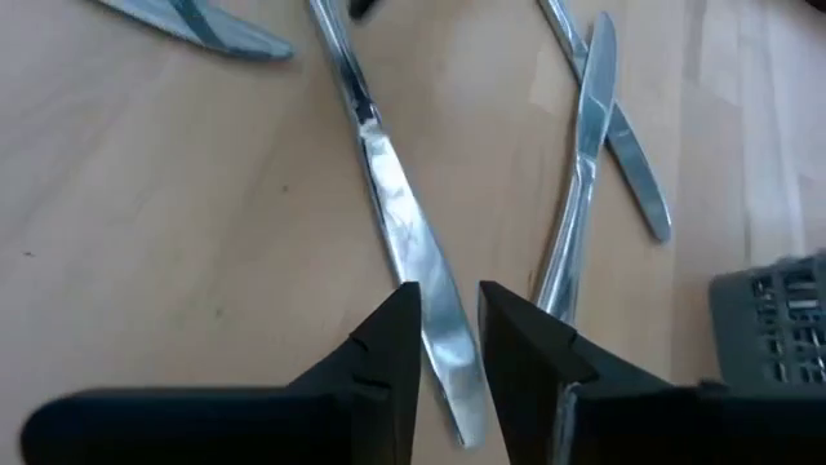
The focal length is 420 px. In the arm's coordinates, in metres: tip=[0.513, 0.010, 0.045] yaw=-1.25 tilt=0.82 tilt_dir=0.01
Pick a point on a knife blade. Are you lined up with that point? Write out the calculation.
Knife blade: pixel (413, 260)
Where the gripper would land, going straight down: (403, 332)
Error right in the picture ≈ 0.002 m
Error up in the picture ≈ 0.026 m
Picture right, in the arm's axes = (cos(yaw), sin(yaw)) = (cos(-1.25), sin(-1.25)) = (0.315, -0.949)
Picture up, in the arm's axes = (-sin(yaw), cos(yaw)) = (0.949, 0.315)
Move = error right × picture right + error up × picture up = 0.002 × (0.315, -0.949) + 0.026 × (0.949, 0.315) = (0.025, 0.006) m
New position = tip + move = (0.513, 0.010) + (0.025, 0.006) = (0.538, 0.016) m
Distance to move = √(0.025² + 0.006²) = 0.026 m
Lined up (within 0.02 m)? 0.026 ≥ 0.02, so no
